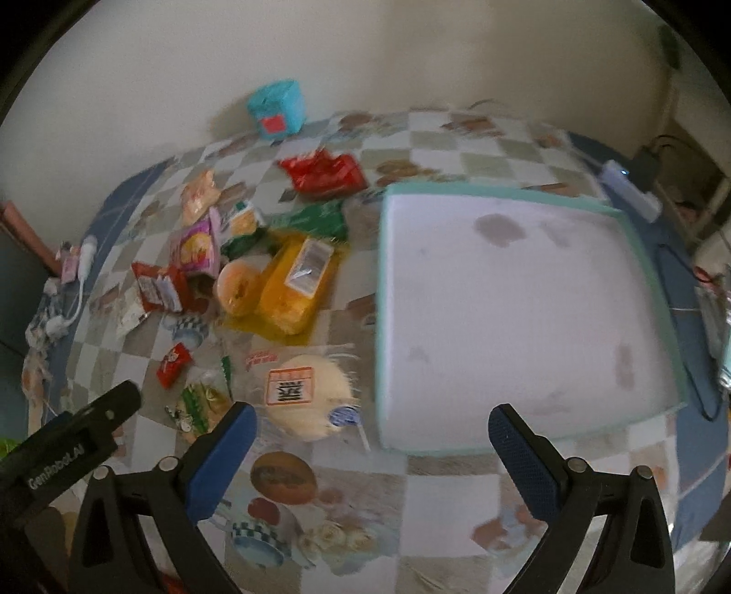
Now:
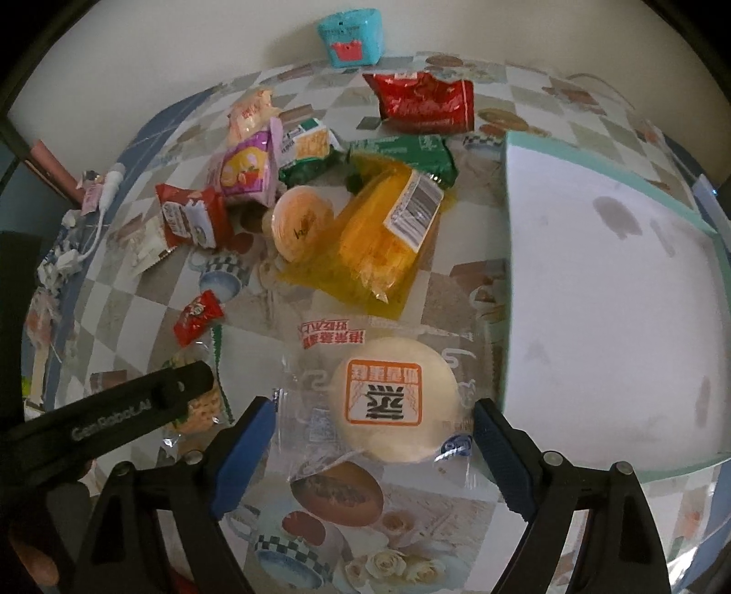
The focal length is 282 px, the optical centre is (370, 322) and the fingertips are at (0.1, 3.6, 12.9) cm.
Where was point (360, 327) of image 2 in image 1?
[278, 352]
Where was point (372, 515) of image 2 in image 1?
[310, 493]
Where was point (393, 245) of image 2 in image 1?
[292, 295]
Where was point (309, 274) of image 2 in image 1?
[247, 324]
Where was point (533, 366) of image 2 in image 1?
[415, 365]
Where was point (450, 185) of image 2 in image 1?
[345, 240]
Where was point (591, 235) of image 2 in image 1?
[468, 252]
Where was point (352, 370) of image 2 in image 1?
[270, 376]
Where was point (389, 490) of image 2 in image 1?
[318, 471]
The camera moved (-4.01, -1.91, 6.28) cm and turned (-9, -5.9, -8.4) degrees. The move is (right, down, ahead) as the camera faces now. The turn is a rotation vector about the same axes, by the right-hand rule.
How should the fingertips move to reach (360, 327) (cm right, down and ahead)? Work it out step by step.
Same point in image 1: (278, 352)
Lens distortion: too large to triangulate
Depth ≈ 12.0 cm
Right of the camera = (x - centre x) × depth / focal length = (360 - 370) × 12.0 / 282 = -0.4 cm
Down from the camera = (y - centre y) × depth / focal length = (327 - 322) × 12.0 / 282 = 0.2 cm
From the fingertips = (right, down, depth) - fingertips = (-0.4, 0.2, 12.0) - (0.1, 3.6, 12.9) = (-0.5, -3.4, -0.9) cm
Would closing now pinch that exact spot? no
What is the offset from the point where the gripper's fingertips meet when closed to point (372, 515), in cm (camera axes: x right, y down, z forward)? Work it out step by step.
Same point in image 1: (310, 493)
Lens distortion: large, but it mostly cancels out here
Without the rotation = (310, 493) rotated by (9, 5.9, 8.4) degrees = (324, 427)
Parallax in y = 427 - 515 = -88 px
Pixels from centre = 427 - 322 = 105 px
Depth = (focal length × move down - pixels from centre × move ahead) / parallax = (282 × (-1.91) - 105 × 6.28) / (-88) = (-538.62 - 659.4) / (-88) = -1198.02 / (-88) = 13.6 cm
Right of the camera ≈ 0.1 cm
Down from the camera ≈ 11.2 cm
From the fingertips = (right, down, depth) - fingertips = (0.1, 11.2, 13.6) - (0.1, 3.6, 12.9) = (0.0, 7.6, 0.7) cm
Would closing now pinch that exact spot? no
